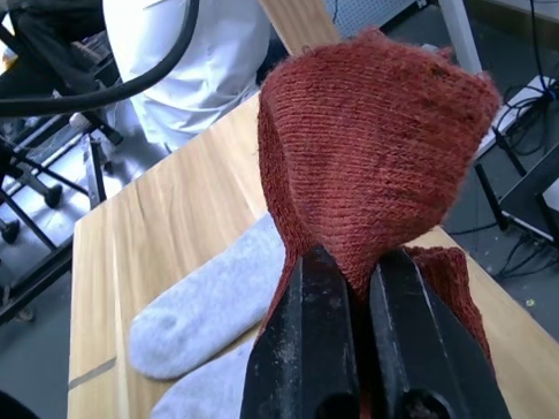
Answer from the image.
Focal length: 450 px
closer one? the spot at (318, 69) / the spot at (154, 310)
=> The spot at (318, 69).
Camera distance of the spot at (214, 152)?
=> Approximately 0.479 m.
Please report the distance between the lens and the spot at (155, 108).
=> Approximately 0.953 m.
Now determine: the spot at (276, 173) or the spot at (198, 199), which is farther from the camera?
=> The spot at (198, 199).
Would you say the spot at (185, 213) lies more than 0.25 m from where the camera is? Return a boolean.
=> True
